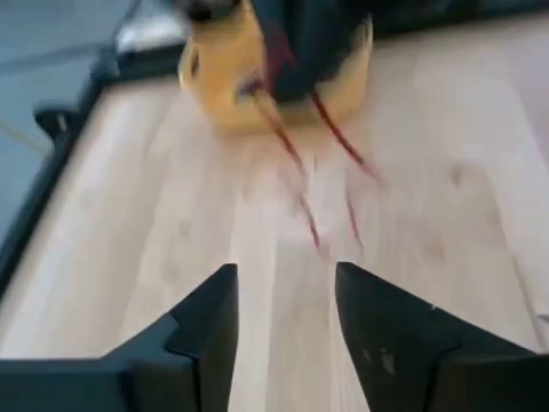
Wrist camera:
**Distance of pixel (32, 23) from the lens (inches)? Roughly is fine. Write numbers in words.**
One hundred twenty inches.

**Distance of pixel (546, 326) from the lens (inches)? Roughly is fine. Write numbers in words.**
Ten inches.

**Distance of pixel (383, 69) from the lens (inches)? Roughly is fine. Write numbers in words.**
Eighteen inches.

